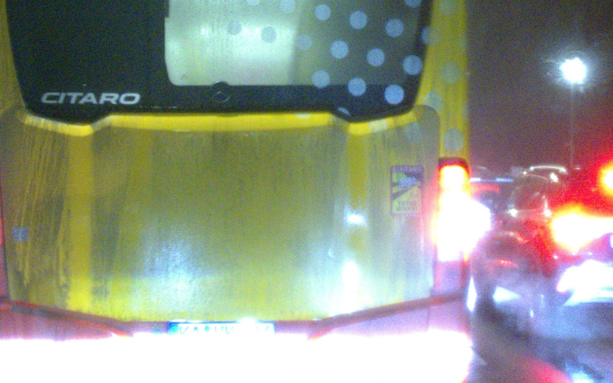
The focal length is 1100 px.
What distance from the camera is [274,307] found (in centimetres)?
536

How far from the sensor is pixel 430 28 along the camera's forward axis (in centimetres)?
537

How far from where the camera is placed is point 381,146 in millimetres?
5364

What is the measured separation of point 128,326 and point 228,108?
1158 millimetres

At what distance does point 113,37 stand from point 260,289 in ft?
4.59

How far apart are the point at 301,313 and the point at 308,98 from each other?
41.0 inches

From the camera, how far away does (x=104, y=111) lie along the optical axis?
5.35m

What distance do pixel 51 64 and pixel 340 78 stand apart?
1.42 metres

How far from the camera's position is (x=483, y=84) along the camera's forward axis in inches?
210

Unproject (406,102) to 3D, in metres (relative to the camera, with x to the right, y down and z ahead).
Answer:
(0.49, -0.43, 5.43)

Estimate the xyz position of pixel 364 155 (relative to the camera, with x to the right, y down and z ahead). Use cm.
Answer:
(29, -18, 540)

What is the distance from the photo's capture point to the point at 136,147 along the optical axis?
17.5 ft

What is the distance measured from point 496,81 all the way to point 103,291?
7.08 ft

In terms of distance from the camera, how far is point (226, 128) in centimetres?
535

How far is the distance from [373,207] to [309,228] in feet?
1.09

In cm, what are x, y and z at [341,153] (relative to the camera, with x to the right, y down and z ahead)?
(17, -18, 534)

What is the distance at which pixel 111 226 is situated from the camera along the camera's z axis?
5.35 m

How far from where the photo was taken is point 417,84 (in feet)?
17.7
